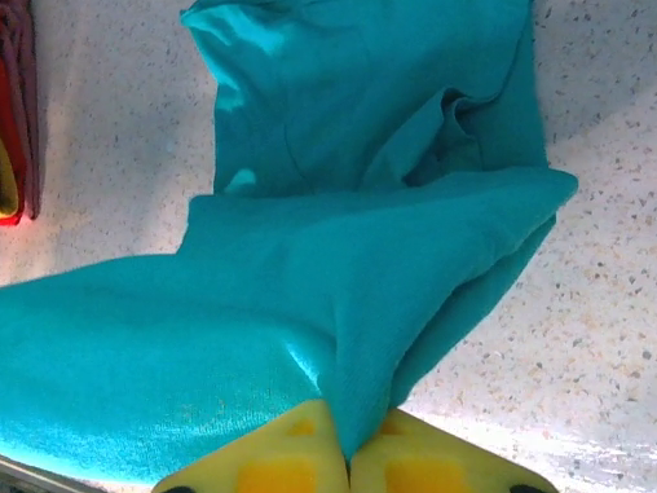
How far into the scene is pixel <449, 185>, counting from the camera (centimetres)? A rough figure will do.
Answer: The camera is 23 centimetres from pixel <449, 185>.
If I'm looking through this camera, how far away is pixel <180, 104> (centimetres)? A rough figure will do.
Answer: About 37 centimetres from the camera.
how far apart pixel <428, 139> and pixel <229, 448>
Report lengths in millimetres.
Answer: 202 millimetres
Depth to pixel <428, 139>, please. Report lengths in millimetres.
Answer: 247 millimetres, roughly.
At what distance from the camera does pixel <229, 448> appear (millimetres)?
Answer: 74 millimetres, roughly.
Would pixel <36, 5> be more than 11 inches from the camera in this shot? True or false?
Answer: True
